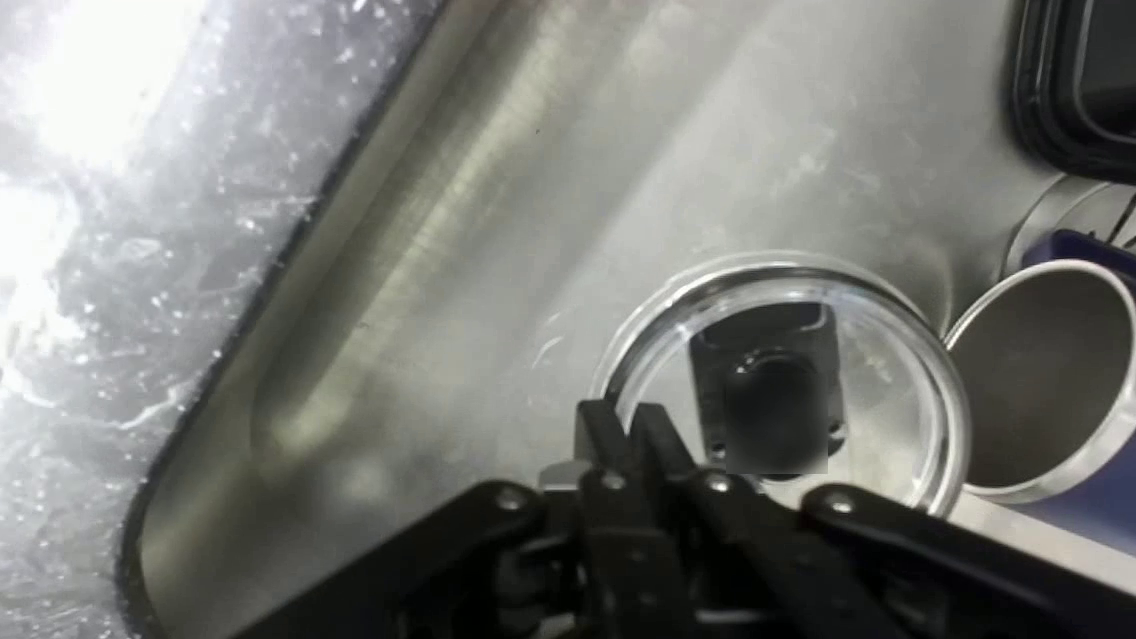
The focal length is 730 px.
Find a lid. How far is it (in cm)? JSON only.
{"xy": [787, 356], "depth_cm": 17.3}
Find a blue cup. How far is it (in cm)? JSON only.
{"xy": [1040, 343], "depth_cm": 27.9}
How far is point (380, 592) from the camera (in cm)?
9.7
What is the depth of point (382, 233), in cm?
28.8
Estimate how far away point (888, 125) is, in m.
0.28
